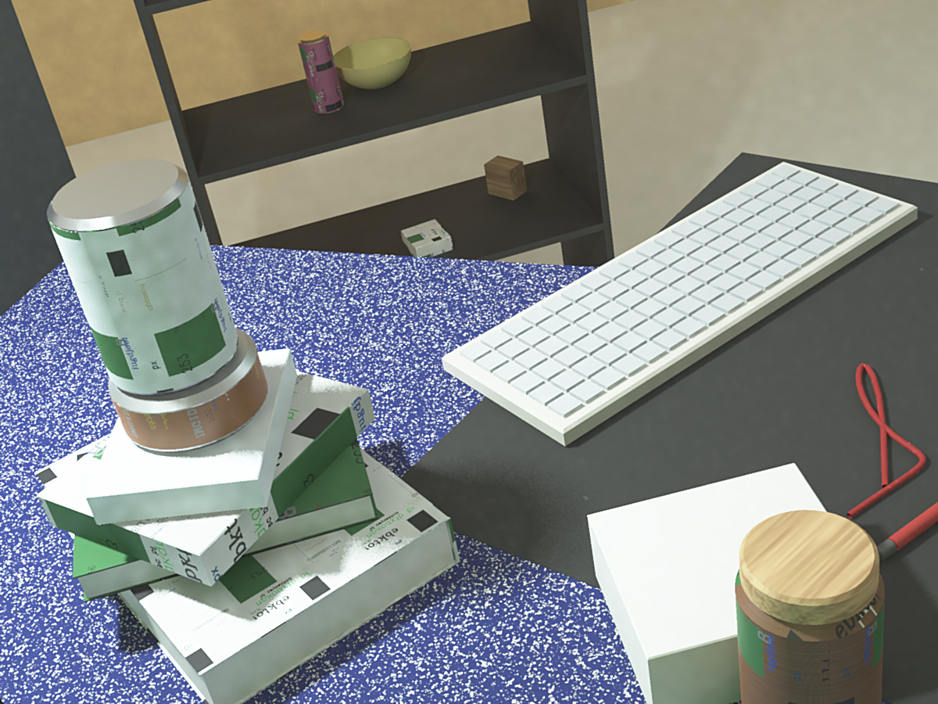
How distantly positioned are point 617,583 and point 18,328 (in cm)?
62.4

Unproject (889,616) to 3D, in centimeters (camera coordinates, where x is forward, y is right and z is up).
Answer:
(66.5, 21.7, -13.7)

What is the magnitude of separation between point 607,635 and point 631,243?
2215 mm

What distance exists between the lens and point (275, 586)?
706mm

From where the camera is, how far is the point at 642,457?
0.800 metres

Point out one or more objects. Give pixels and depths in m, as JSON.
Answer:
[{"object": "keyboard", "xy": [674, 299], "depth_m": 0.909}]

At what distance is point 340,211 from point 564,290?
2305 mm

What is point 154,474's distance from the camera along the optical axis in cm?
69.9

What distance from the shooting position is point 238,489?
2.252 ft

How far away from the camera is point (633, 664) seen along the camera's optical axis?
656 mm

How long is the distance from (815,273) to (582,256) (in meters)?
1.630

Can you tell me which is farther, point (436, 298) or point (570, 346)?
point (436, 298)

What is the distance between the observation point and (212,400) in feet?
2.281

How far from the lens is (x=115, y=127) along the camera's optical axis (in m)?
3.841

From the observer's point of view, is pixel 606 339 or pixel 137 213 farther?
pixel 606 339

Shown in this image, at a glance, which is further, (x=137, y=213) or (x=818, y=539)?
(x=137, y=213)

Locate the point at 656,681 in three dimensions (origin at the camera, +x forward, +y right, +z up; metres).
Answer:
(0.615, 0.090, -0.158)

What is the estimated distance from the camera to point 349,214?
2.515m
